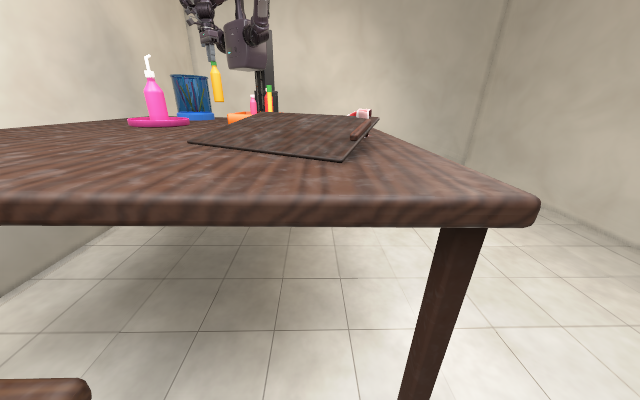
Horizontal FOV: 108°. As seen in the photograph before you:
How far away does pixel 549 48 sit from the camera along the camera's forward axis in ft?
6.999

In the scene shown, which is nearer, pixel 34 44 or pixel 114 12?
pixel 34 44

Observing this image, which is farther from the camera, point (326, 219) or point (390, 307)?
point (390, 307)

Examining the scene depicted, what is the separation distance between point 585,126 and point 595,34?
2.250ft

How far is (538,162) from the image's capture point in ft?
7.304

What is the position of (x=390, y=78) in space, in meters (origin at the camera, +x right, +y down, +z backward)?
(0.857, -1.477, -2.849)

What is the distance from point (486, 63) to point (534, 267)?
2625 millimetres

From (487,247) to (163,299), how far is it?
6.129 feet

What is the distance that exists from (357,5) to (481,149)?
88.59 inches

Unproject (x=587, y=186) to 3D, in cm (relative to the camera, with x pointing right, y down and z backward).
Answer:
(208.9, -10.5, -183.0)

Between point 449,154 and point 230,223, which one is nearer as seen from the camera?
point 230,223

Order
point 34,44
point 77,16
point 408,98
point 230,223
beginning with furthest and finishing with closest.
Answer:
point 408,98 > point 77,16 > point 34,44 > point 230,223

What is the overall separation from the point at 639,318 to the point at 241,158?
1.773m

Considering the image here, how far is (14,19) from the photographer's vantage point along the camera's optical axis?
3.592ft

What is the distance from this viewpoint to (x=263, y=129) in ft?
2.079

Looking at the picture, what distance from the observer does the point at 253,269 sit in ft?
4.176

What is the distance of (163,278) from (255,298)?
51.2 centimetres

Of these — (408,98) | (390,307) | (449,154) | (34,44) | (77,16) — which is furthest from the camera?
(449,154)

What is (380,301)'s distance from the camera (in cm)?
108.8

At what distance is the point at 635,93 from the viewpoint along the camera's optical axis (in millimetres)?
1564

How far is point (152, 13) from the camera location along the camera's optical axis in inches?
80.26

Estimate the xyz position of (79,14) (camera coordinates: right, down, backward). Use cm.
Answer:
(-143.7, -110.8, -140.0)

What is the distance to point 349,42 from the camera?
2.692 metres
